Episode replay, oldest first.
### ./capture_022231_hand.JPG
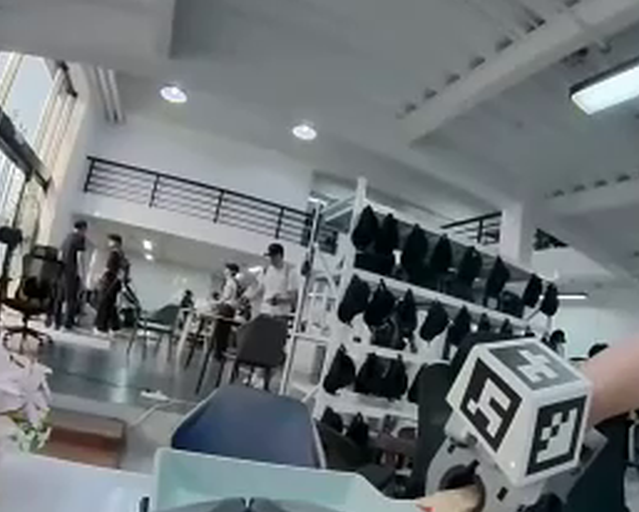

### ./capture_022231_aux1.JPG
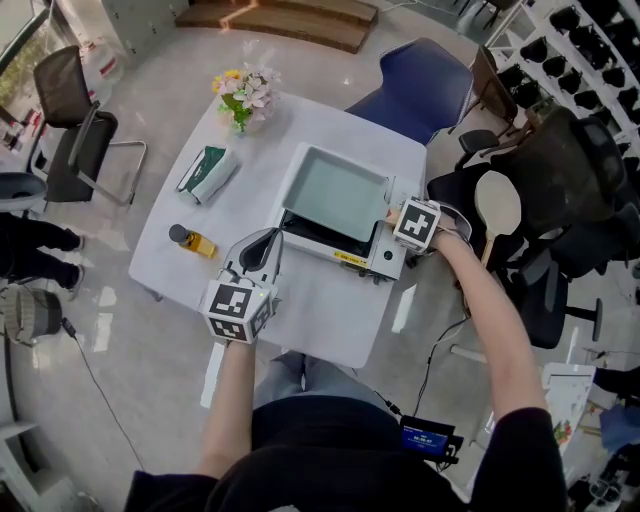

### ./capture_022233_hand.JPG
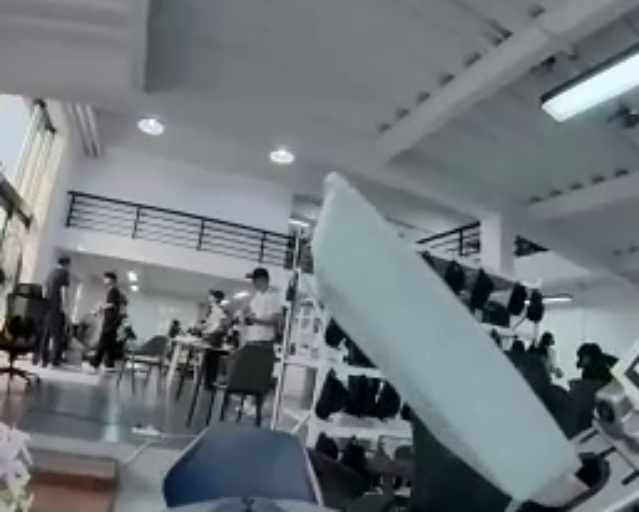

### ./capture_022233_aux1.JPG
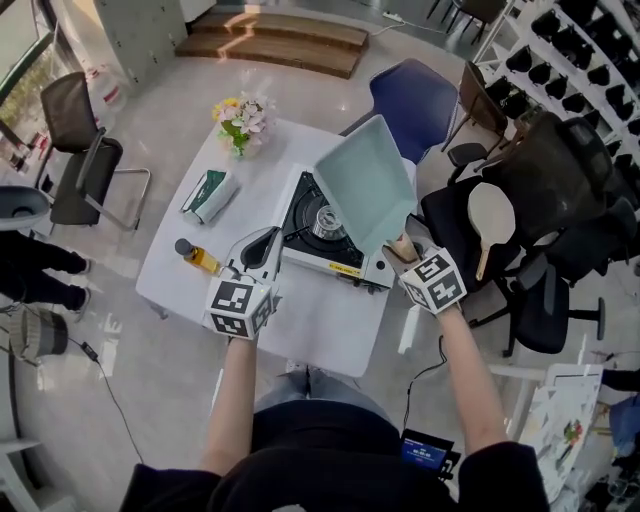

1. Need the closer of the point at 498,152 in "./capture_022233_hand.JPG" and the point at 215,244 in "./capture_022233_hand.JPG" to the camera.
the point at 498,152 in "./capture_022233_hand.JPG"
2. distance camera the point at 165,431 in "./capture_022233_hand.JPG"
around 2.54 metres
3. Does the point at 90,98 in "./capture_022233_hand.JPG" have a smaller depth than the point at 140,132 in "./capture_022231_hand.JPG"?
yep
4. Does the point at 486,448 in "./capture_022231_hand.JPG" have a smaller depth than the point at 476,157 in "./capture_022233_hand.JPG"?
yep
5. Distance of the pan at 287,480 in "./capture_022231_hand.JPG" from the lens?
around 0.29 metres
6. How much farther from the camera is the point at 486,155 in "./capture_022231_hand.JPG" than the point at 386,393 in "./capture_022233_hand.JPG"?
1.11 metres
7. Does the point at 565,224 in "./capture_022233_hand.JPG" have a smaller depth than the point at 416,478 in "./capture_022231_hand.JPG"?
nope
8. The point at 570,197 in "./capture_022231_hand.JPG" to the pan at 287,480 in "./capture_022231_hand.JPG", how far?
around 4.17 metres
